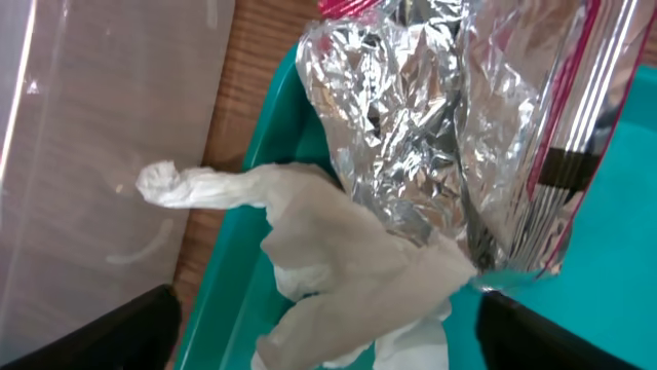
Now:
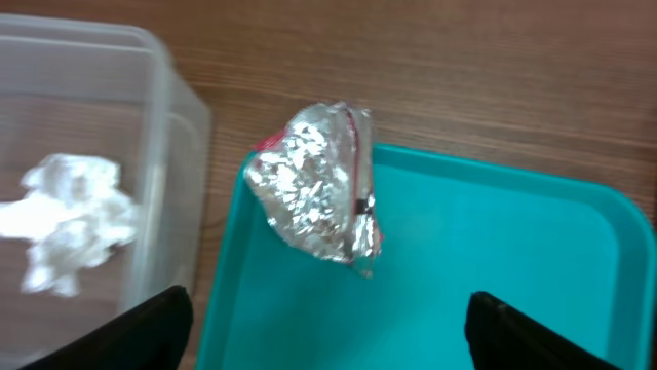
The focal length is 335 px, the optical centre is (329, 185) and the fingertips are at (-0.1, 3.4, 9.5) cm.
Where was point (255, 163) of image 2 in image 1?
[320, 43]
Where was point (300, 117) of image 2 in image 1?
out of view
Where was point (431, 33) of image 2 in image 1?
out of view
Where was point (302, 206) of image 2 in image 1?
[395, 143]
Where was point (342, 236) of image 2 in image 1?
[470, 220]
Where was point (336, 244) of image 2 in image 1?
[454, 231]
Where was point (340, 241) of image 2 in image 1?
[461, 226]
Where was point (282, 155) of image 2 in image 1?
[374, 35]
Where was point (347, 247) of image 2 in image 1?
[478, 243]
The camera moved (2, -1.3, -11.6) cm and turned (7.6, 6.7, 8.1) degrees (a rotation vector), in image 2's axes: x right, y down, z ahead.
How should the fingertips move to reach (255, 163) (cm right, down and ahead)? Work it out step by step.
Match in image 1: (320, 43)
Lens distortion: small
Without the rotation = (320, 43) rotated by (-7.6, -6.7, -8.1) degrees = (266, 97)
Parallax in y = 97 − 163 = -66 px
Pixels from centre = 97 − 185 = -88 px
Depth = (focal length × move down − pixels from centre × move ahead) / parallax = (335 × (-1.3) − (-88) × (-11.6)) / (-66) = (-435.5 − 1020.8) / (-66) = -1456.3 / (-66) = 22.1 cm
Right of the camera = (x − centre x) × depth / focal length = (255 − 329) × 22.1 / 335 = -4.9 cm
Down from the camera = (y − centre y) × depth / focal length = (163 − 185) × 22.1 / 335 = -1.5 cm
Offset = (right, down, depth) − fingertips = (-4.9, -1.5, 22.1) − (-0.1, 3.4, 9.5) = (-4.8, -4.9, 12.6) cm
Between the fingers? no
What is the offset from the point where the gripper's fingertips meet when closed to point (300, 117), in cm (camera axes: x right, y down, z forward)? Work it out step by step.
Match in image 1: out of view, so can't triangulate
Depth ≈ 23.3 cm
Right of the camera = (x − centre x) × depth / focal length = (300 − 329) × 23.3 / 335 = -2.0 cm
Down from the camera = (y − centre y) × depth / focal length = (117 − 185) × 23.3 / 335 = -4.7 cm
Offset = (right, down, depth) − fingertips = (-2.0, -4.7, 23.3) − (-0.1, 3.4, 9.5) = (-1.9, -8.1, 13.8) cm
Between the fingers? no
